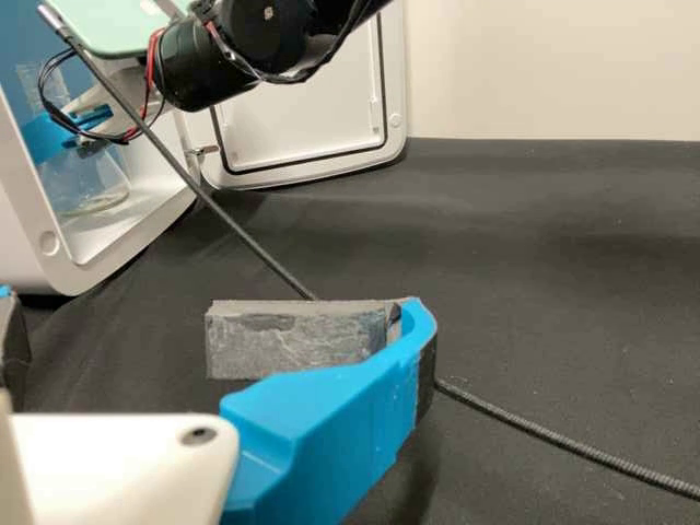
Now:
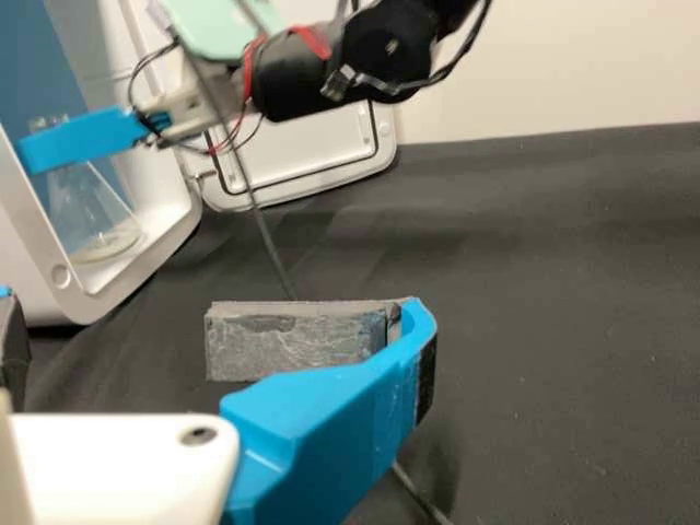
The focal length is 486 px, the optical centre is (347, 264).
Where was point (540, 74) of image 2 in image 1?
[558, 79]
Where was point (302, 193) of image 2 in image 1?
[306, 177]
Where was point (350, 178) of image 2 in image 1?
[357, 167]
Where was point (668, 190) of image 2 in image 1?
[682, 209]
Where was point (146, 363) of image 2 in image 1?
[135, 343]
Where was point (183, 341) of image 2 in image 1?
[175, 323]
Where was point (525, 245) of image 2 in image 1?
[535, 253]
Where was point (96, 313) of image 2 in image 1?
[84, 284]
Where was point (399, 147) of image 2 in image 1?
[409, 139]
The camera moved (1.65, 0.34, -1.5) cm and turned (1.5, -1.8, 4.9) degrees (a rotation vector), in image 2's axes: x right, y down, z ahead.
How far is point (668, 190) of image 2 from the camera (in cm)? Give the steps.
Same point in image 1: (682, 209)
Lens distortion: too large to triangulate
Estimated depth: about 45.9 cm
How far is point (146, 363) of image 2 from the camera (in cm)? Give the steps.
Same point in image 1: (135, 343)
Lens distortion: small
With the camera's turn undone = (135, 343) rotated by (-1.5, 1.8, -4.9) degrees = (160, 372)
Disparity in x = 160 - 146 = 14 px
Pixels from centre = 160 - 347 = -187 px
Depth = (focal length * move right - pixels from centre * move ahead) / disparity = (486 * 1.65 - (-187) * (-1.5)) / 14 = (801.9 - 280.5) / 14 = 521.4 / 14 = 37.2 cm
